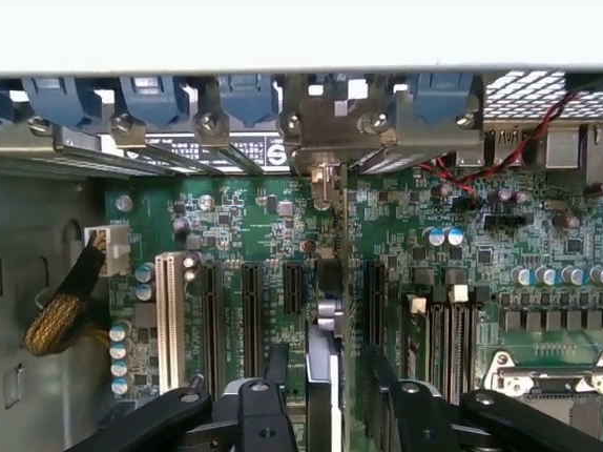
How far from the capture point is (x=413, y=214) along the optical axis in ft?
0.688

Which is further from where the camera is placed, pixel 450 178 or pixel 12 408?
pixel 450 178

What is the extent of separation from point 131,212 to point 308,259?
9.3 cm

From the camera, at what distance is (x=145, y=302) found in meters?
0.207

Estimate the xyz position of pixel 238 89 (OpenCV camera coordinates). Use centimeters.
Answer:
(-1.3, -2.8, 8.4)

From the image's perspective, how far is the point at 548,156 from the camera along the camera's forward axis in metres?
0.181

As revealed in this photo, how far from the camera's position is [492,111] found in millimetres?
156

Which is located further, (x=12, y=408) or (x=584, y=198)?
(x=584, y=198)

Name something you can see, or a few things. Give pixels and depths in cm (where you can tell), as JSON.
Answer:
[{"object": "gpu", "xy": [321, 394]}, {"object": "motherboard", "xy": [274, 237], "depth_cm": 20.9}]

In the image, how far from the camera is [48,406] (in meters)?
0.172

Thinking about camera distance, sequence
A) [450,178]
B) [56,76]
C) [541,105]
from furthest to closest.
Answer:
[450,178] → [541,105] → [56,76]

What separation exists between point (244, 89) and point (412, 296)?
141 millimetres

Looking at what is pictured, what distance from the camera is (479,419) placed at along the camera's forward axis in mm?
93

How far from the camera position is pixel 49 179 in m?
0.174

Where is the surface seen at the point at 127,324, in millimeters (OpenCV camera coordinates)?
(-89, 50, 209)

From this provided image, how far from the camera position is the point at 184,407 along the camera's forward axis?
3.67 inches

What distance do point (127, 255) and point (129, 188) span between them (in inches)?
1.34

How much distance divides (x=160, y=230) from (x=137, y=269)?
0.022 m
